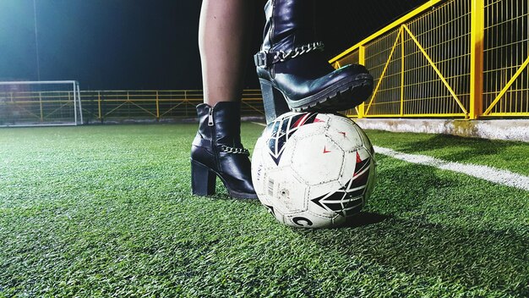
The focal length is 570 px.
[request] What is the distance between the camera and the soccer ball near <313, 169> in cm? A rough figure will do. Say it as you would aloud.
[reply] ninety-eight centimetres
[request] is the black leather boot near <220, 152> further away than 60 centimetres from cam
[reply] yep
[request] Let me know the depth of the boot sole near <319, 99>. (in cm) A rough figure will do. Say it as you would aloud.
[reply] one hundred five centimetres
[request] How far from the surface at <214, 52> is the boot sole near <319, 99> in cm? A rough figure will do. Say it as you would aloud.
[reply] twenty-eight centimetres
